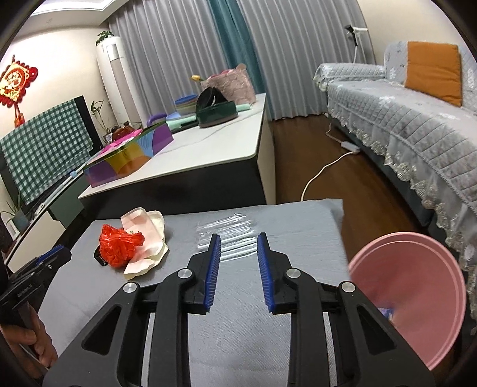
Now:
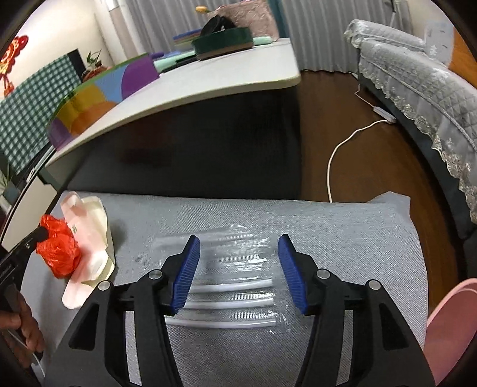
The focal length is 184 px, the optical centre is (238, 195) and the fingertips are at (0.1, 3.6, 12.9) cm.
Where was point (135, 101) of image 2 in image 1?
[167, 160]
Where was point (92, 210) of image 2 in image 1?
[150, 219]
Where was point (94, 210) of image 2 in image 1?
[152, 219]
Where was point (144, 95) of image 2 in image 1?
[172, 155]
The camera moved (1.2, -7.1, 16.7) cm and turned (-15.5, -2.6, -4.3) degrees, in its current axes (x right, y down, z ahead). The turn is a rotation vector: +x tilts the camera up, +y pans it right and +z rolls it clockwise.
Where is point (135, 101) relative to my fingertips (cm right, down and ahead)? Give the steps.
Match in image 1: (167, 160)
Lens distortion: too large to triangulate
Depth ≈ 17.0 cm
Right of the camera ≈ -12.1 cm
Down from the camera ≈ -11.0 cm
From the fingertips = (right, down, depth) - fingertips = (-12.1, -11.0, 17.0) - (0.1, 3.6, 12.9) = (-12.2, -14.6, 4.1) cm
Is that point where the fingertips would close? no
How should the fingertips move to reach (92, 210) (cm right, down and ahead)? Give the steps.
Match in image 1: (150, 219)
Lens distortion: too large to triangulate
Depth ≈ 14.9 cm
Right of the camera ≈ -15.5 cm
Down from the camera ≈ 1.6 cm
From the fingertips = (right, down, depth) - fingertips = (-15.5, 1.6, 14.9) - (0.1, 3.6, 12.9) = (-15.6, -2.0, 2.0) cm
Is that point where the fingertips would close? no
